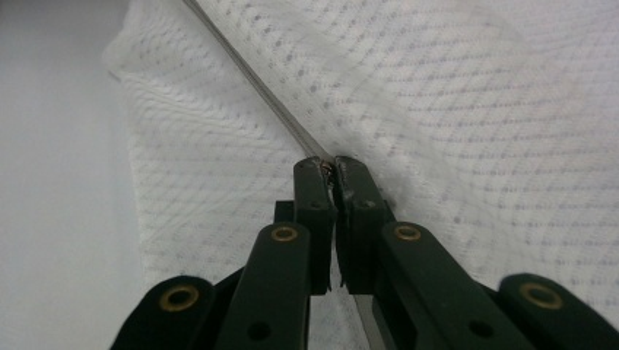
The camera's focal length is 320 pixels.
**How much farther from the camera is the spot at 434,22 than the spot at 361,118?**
1.5 in

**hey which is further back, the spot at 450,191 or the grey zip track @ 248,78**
the grey zip track @ 248,78

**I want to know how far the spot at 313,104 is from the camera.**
4.8 in

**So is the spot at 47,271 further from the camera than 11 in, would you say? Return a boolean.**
false

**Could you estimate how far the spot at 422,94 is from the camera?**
5.7 in

